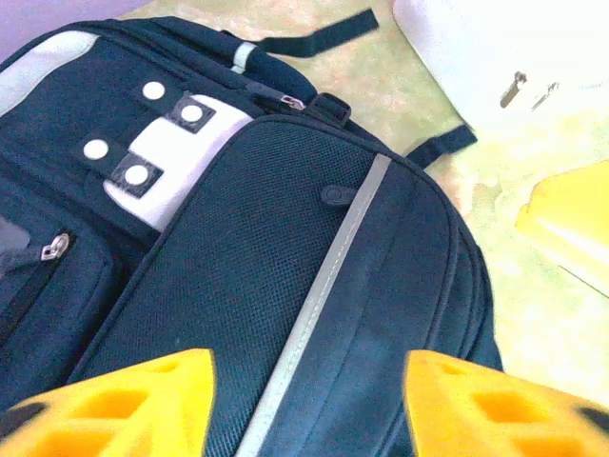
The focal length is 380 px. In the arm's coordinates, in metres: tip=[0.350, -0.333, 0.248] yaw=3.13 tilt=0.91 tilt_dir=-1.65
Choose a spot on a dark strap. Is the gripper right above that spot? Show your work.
Dark strap: at (315, 36)
Going straight down, the gripper lands at: (291, 364)
Error right in the image ≈ 0.021 m
Error up in the image ≈ 0.362 m
Image right, in the arm's axes = (cos(yaw), sin(yaw)) = (cos(3.13), sin(3.13)) = (-1.000, 0.012)
Image up, in the arm's axes = (-sin(yaw), cos(yaw)) = (-0.012, -1.000)
Move = error right × image right + error up × image up = 0.021 × (-1.000, 0.012) + 0.362 × (-0.012, -1.000) = (-0.025, -0.362) m
New position = tip + move = (0.350, -0.333) + (-0.025, -0.362) = (0.325, -0.695) m
Distance to move = √((-0.025)² + (-0.362)²) = 0.363 m
Lined up (within 0.02 m)? 0.363 ≥ 0.02, so no
